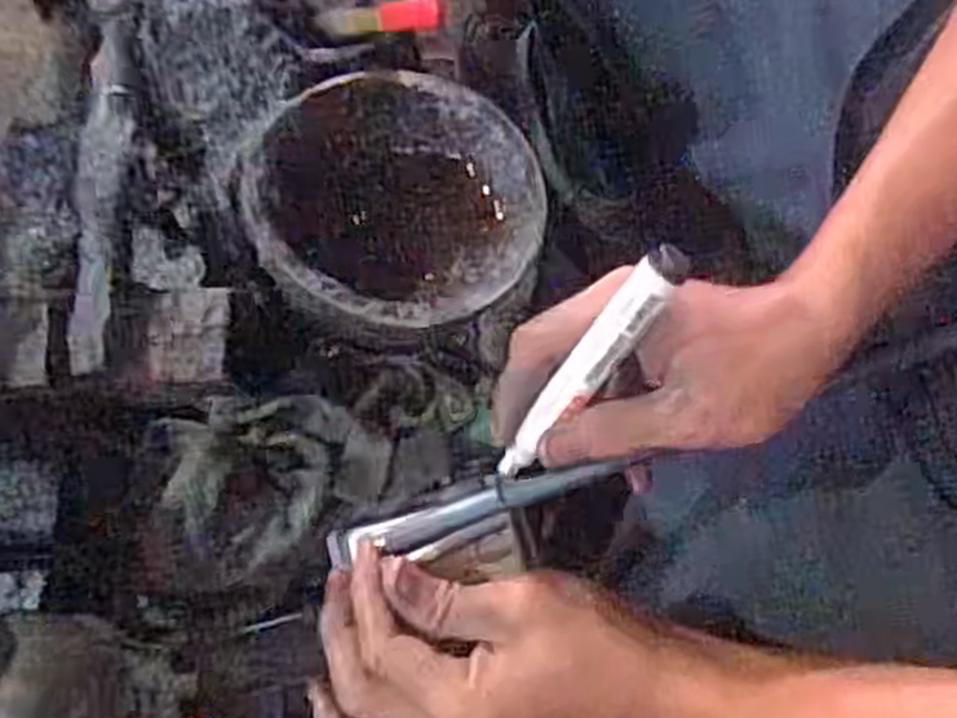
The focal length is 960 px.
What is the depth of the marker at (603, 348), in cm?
36.6
